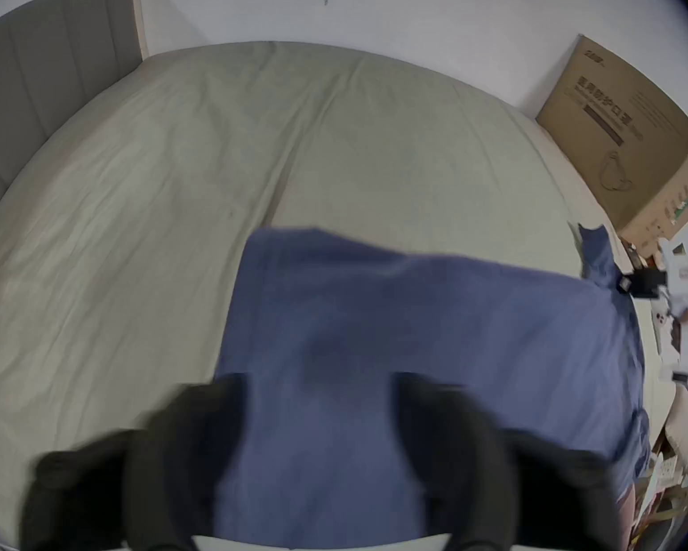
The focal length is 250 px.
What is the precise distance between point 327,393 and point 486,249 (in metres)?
0.207

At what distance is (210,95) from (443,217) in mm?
381

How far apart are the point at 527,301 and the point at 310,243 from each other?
21.2 centimetres

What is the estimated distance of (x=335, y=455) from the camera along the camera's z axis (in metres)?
0.130

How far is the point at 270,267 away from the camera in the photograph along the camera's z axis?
17.6 cm

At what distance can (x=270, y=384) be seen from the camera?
5.51 inches

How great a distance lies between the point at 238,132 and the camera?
249 millimetres

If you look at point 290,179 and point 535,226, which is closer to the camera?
point 290,179

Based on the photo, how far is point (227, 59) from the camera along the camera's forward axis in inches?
15.59

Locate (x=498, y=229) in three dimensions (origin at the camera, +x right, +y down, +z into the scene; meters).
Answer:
(0.181, -0.052, 0.259)

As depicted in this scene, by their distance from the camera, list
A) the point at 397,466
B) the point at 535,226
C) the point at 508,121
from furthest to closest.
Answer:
the point at 508,121 → the point at 535,226 → the point at 397,466

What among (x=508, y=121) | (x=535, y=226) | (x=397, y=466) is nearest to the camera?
(x=397, y=466)

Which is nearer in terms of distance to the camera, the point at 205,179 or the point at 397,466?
the point at 397,466

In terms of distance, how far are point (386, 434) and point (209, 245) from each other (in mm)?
186

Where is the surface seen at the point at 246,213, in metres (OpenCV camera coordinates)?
(-0.080, -0.052, 0.196)

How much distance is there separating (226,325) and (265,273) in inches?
1.81

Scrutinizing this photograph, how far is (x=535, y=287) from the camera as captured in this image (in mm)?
221

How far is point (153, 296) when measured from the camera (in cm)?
14.7

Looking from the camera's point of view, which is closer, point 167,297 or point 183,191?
point 167,297

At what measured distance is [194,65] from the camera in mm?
368

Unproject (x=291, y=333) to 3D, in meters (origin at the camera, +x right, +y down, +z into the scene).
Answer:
(-0.033, 0.037, 0.156)

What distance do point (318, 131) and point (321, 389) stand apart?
0.276 metres

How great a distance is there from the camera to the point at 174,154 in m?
0.216
